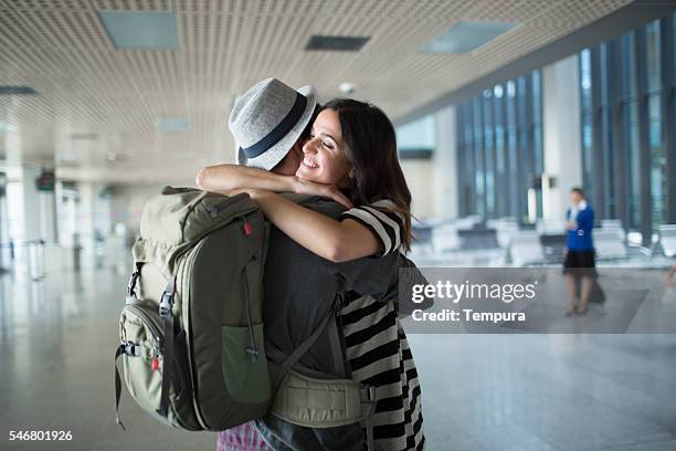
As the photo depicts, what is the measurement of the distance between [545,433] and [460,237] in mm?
11026

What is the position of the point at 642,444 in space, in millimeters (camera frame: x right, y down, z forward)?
(1565, 1127, 3088)

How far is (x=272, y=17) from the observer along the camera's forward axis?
17.3 feet

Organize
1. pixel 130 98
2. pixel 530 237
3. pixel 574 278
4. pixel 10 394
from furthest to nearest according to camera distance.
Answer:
pixel 530 237 → pixel 130 98 → pixel 574 278 → pixel 10 394

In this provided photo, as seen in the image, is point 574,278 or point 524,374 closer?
point 524,374

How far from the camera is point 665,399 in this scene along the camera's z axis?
378cm

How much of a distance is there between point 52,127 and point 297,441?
11225 millimetres

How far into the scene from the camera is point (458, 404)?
378 centimetres

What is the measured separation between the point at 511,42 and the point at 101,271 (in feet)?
36.2

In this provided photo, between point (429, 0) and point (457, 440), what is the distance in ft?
11.3

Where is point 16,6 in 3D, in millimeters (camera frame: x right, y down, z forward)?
(-2476, -1686, 4617)

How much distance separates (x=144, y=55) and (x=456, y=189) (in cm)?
2238

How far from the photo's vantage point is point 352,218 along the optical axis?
3.55 ft

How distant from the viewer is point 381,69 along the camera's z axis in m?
7.33

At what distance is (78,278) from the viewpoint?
1243cm

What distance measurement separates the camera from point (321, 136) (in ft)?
3.91

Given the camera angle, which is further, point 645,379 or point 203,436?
point 645,379

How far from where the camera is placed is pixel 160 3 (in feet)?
15.8

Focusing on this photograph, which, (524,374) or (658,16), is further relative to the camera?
(658,16)

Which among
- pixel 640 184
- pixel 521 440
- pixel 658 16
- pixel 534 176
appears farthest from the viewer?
pixel 534 176

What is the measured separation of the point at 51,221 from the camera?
18.5 metres

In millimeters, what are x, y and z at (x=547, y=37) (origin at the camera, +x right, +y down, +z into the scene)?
(2128, -1915, 6105)

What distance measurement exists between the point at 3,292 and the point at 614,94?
562 inches
